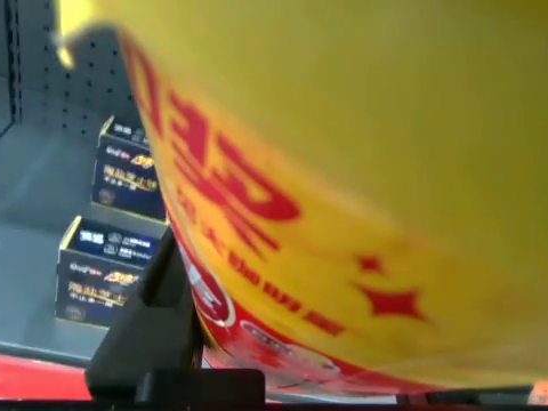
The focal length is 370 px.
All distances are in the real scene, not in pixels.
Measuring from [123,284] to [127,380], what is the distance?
0.23 metres

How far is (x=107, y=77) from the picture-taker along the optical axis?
420 mm

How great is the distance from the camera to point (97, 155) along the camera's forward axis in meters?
0.37

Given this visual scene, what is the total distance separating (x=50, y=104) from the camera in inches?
17.31

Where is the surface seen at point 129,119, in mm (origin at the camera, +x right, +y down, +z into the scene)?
(-178, -106, 456)

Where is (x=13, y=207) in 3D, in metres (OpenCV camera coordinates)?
(-0.266, 0.002, 0.374)

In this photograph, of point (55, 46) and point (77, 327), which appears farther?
point (55, 46)

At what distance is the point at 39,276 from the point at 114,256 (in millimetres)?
123

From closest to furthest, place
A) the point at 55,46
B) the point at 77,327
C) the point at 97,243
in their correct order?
the point at 97,243, the point at 77,327, the point at 55,46

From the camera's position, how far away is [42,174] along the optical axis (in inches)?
16.35

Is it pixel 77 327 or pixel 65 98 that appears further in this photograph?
pixel 65 98

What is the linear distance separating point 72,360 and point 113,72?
0.30 meters

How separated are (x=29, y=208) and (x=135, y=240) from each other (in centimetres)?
17.5

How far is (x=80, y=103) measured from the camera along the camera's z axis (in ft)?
1.44

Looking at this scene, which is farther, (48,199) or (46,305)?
(48,199)

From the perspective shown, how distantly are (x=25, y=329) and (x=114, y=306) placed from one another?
7.7 cm

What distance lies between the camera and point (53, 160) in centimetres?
43.2

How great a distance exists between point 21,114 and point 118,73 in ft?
0.47

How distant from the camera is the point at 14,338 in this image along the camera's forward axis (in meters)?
0.30

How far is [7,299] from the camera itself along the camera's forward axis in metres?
0.31

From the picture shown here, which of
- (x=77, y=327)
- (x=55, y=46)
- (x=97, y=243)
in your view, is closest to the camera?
(x=97, y=243)

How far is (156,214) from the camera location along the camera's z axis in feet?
1.38

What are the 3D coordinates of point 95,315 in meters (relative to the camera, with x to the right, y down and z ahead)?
(-0.152, 0.093, 0.313)
